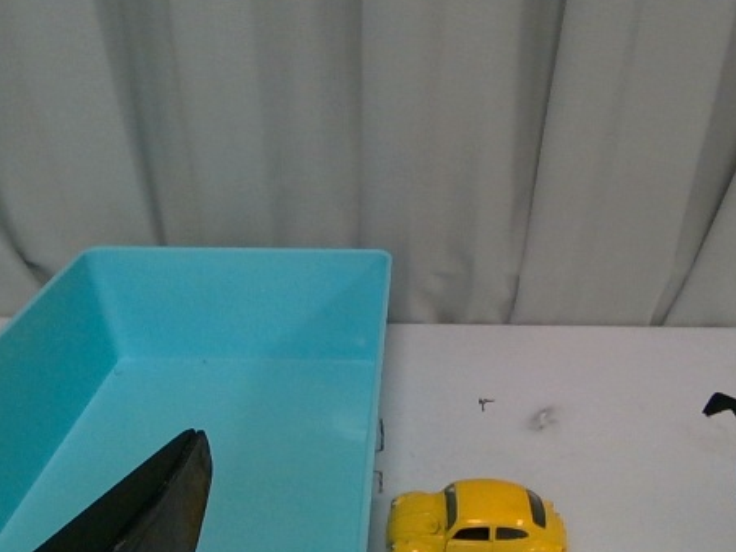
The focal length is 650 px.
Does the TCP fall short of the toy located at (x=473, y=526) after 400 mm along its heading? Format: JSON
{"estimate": false}
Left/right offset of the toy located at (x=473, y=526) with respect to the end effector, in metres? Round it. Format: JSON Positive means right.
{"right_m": 0.03}
